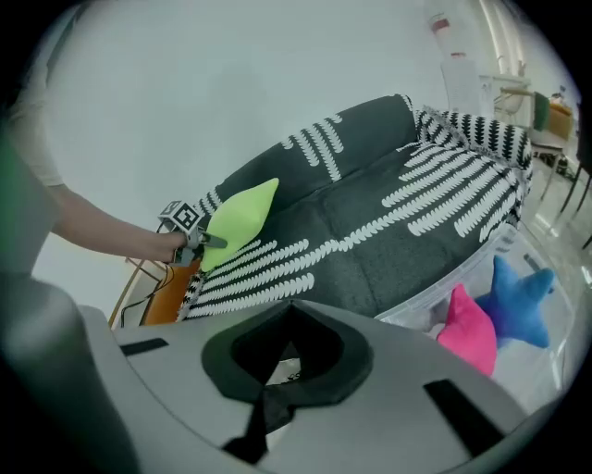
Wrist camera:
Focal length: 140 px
Prompt: Camera distance of the spot at pixel (x=195, y=141) (centimeters)? No need to be exact.
Response: The image puts the spot at pixel (x=195, y=141) at a depth of 53cm.

Prompt: Camera distance of the spot at pixel (x=335, y=295) (centimeters)? No need to be exact.
Response: The image puts the spot at pixel (x=335, y=295) at a depth of 32cm.

Prompt: Camera distance of the spot at pixel (x=290, y=112) (centimeters)? No need to be exact.
Response: The image puts the spot at pixel (x=290, y=112) at a depth of 54cm.

